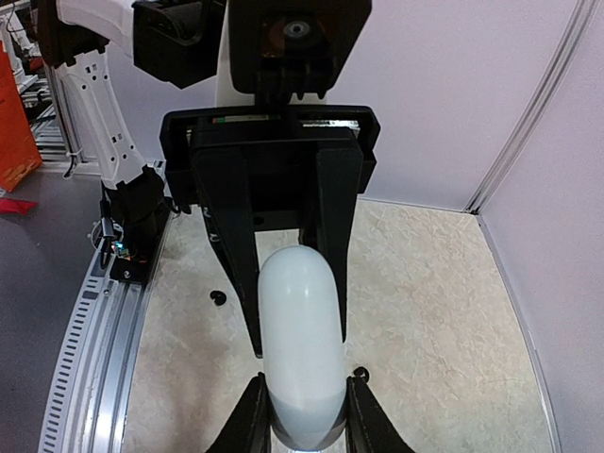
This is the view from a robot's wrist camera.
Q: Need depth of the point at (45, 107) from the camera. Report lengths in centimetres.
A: 77.6 centimetres.
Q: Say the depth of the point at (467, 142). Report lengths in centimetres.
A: 65.1 centimetres.
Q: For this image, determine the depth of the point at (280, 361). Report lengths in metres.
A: 0.081 metres.
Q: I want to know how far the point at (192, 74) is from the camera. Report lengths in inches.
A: 7.8 inches.
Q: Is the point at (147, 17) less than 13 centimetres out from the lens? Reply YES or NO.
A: NO.
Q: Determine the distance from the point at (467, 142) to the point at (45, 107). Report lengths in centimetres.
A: 124.7 centimetres.
